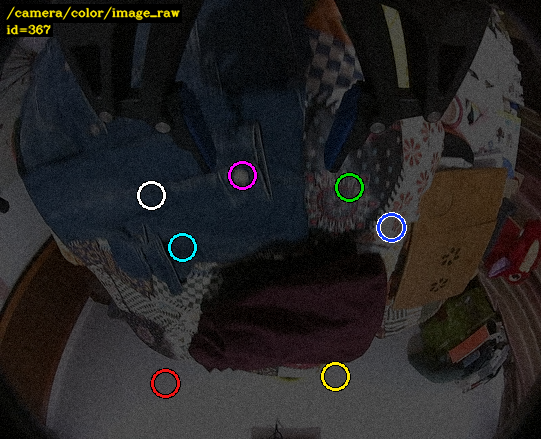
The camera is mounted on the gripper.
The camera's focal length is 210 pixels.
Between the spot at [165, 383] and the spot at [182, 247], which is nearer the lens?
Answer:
The spot at [182, 247].
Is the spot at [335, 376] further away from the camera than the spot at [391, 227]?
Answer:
Yes.
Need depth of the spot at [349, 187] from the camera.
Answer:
Approximately 0.238 m.
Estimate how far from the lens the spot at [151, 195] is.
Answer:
Approximately 0.251 m.
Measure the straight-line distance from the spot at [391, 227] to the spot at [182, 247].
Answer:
Approximately 0.327 m.
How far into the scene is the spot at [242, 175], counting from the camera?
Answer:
Approximately 0.222 m.
